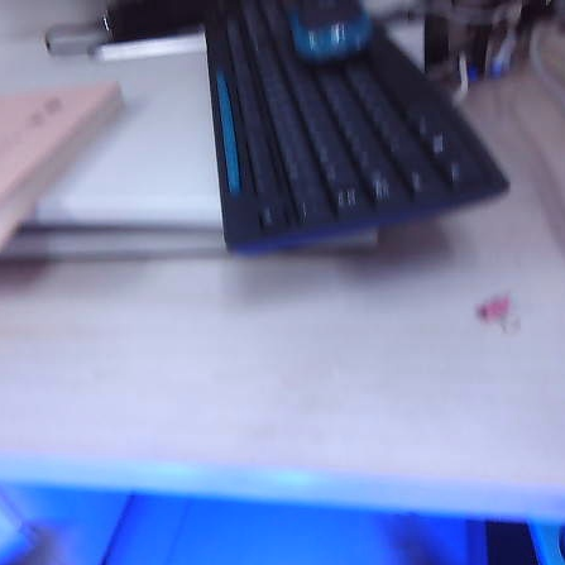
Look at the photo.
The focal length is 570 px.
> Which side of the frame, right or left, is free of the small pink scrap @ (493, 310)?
Left.
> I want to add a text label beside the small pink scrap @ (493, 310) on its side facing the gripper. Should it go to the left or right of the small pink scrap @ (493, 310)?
Left.
